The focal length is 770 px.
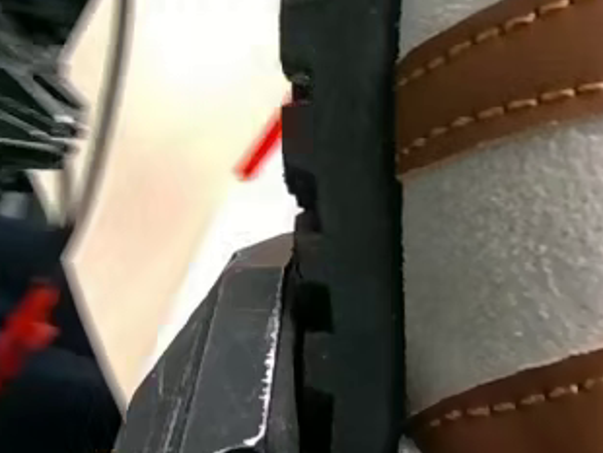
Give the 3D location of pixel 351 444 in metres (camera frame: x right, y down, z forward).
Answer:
(0.004, 0.019, 0.065)

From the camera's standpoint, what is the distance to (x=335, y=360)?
0.07 metres

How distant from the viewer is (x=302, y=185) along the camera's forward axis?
68 mm

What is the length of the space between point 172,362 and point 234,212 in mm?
273

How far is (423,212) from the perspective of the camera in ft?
0.20

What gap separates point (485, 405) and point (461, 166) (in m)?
0.02

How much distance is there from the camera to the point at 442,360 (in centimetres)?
6.1

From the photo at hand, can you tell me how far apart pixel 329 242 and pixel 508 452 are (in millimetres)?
22

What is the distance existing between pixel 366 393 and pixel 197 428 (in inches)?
0.55

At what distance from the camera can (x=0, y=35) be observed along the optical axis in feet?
0.58

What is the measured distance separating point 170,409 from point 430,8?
0.04 meters

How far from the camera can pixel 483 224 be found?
5.7cm

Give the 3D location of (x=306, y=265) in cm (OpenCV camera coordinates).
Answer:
(0.1, 0.3, 6.7)

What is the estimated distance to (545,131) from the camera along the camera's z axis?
54mm

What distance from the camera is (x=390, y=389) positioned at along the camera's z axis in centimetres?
6.3

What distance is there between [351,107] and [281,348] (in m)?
0.02

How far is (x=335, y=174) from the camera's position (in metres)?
0.06

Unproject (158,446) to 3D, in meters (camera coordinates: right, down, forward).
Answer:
(-0.011, 0.018, 0.063)
